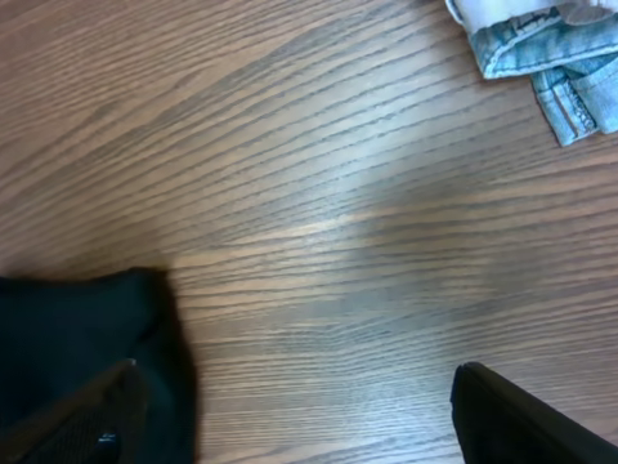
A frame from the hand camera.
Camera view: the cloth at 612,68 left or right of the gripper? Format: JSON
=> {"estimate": "right"}
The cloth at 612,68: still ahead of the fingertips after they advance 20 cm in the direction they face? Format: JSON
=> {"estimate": false}
